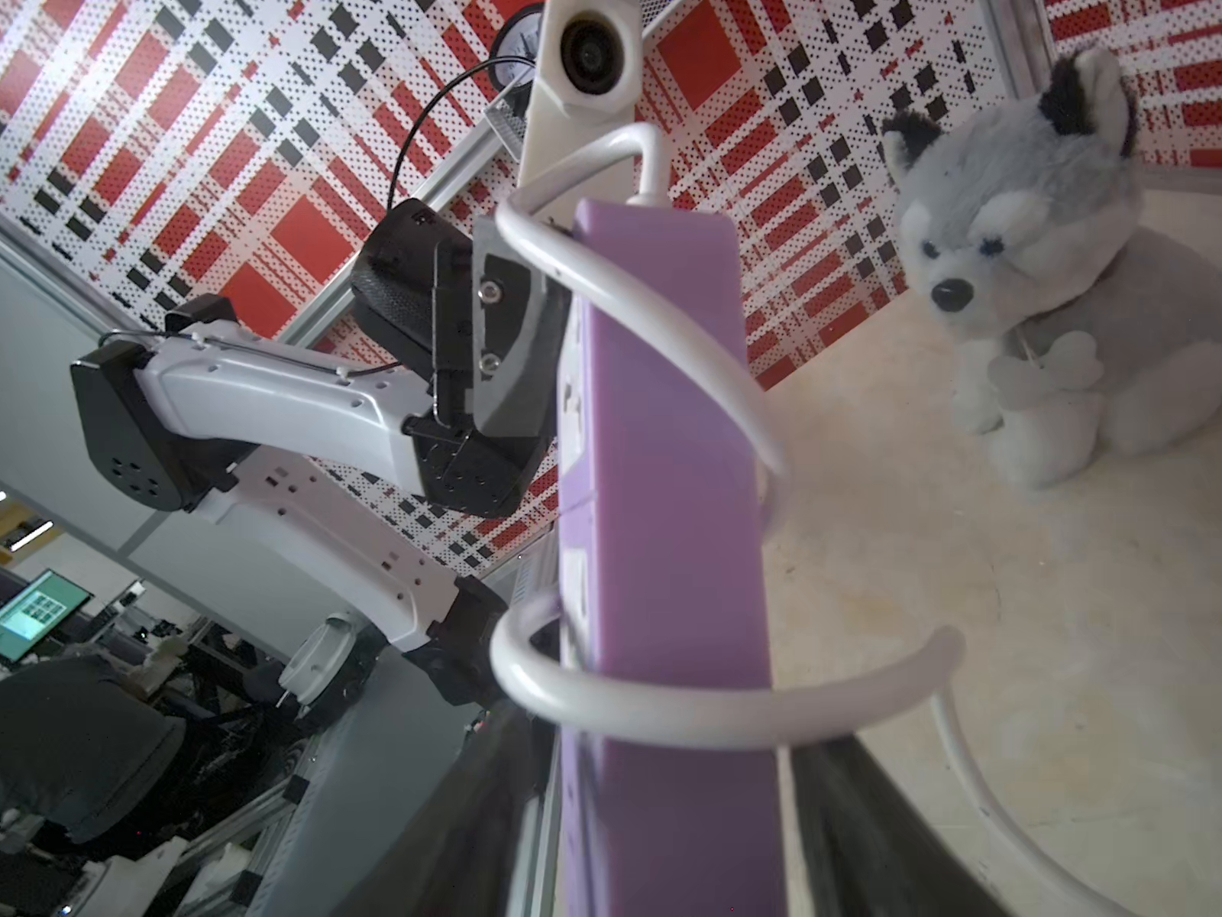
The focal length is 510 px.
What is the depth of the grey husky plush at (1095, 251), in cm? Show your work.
Actual size ≈ 21.3 cm
Edge pixels: (1043, 94), (1161, 447)
Size in the image = √((1161 - 1043)² + (447 - 94)²) = 372 px
Depth = focal length × actual size / size in the image = 510 × 21.3 / 372 = 29.2 cm
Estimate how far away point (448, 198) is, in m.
0.593
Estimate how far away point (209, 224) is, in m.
0.612
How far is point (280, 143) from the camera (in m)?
0.575
